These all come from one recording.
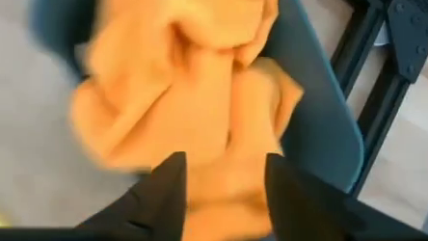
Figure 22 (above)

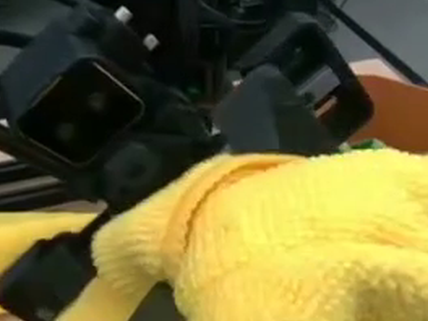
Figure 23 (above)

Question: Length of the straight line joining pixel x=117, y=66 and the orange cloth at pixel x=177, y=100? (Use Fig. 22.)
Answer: 40 mm.

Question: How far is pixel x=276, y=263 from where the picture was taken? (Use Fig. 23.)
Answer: 88 mm.

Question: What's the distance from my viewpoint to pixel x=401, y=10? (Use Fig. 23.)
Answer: 2886 mm.

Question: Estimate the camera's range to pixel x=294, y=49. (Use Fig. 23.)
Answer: 227 mm.

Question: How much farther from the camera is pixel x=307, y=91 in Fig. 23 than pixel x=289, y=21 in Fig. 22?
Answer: 34 mm.

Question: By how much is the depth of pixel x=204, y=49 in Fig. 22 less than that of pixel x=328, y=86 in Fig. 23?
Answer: 53 mm.

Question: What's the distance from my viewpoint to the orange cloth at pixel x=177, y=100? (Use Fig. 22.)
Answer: 178 mm.

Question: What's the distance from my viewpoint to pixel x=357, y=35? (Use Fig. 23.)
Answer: 2661 mm.

